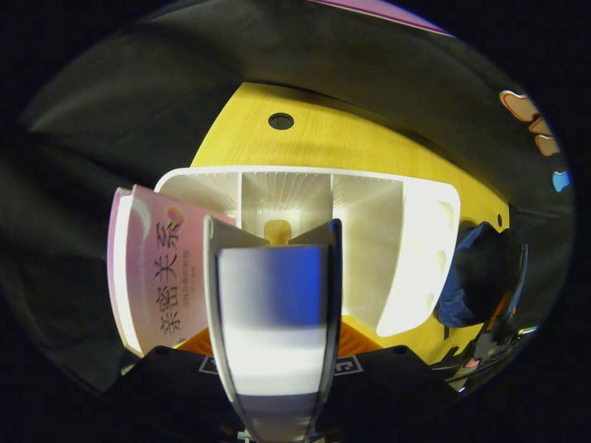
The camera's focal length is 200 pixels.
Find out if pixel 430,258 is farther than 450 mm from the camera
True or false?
False

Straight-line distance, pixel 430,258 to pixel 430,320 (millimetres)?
375 mm

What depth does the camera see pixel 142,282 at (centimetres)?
10.5 cm

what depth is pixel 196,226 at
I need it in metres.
0.174 m

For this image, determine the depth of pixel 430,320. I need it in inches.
15.1 in

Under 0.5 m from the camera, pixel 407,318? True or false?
True

